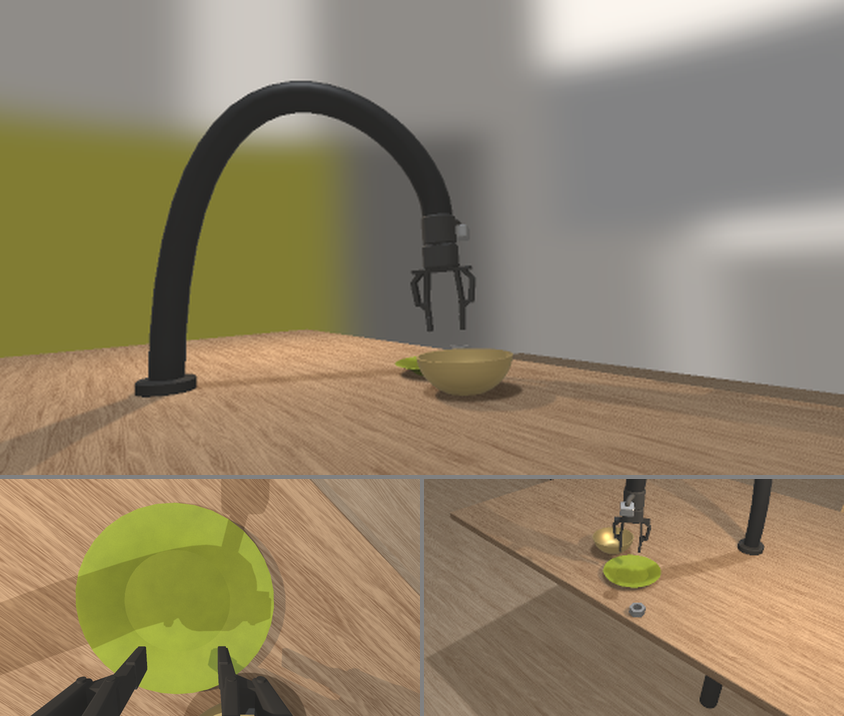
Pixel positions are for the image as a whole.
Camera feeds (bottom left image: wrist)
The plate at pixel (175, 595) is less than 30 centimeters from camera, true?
yes
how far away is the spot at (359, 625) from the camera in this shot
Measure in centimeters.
about 24.8 centimeters
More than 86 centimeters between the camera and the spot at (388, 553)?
yes
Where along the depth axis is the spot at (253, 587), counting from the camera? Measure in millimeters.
about 222 millimeters
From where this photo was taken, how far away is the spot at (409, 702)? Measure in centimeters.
about 27.0 centimeters
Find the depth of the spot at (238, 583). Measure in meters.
about 0.225 meters
